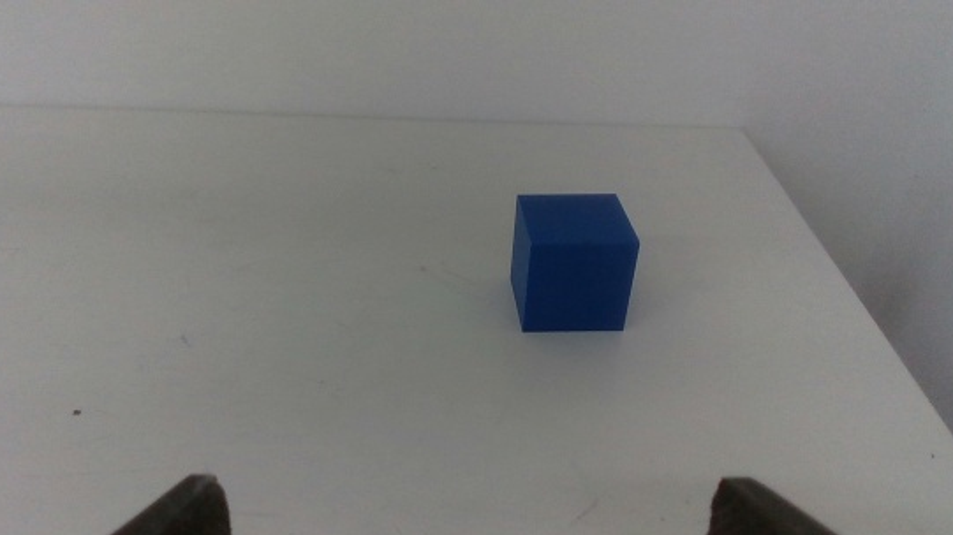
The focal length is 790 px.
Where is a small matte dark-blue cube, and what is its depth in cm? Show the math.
Pixel: (576, 243)
Edges: (575, 196), (575, 329)
Size in the image = 329 - 196 = 133 px
Physical size ≈ 6.8 cm
Depth = focal length * physical size / size in the image = 790 * 6.8 / 133 = 40.4 cm
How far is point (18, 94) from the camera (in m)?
0.634
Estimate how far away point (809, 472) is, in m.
0.321
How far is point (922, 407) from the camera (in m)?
0.353
